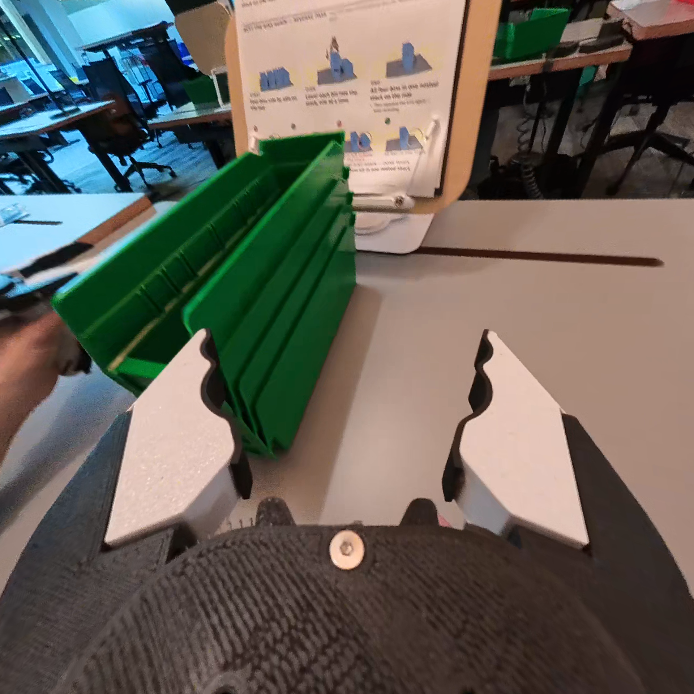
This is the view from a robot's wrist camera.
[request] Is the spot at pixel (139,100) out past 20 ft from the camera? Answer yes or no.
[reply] no
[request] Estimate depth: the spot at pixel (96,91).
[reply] 10.0 ft
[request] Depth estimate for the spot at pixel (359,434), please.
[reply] 0.9 ft
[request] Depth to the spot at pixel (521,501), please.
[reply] 0.2 ft
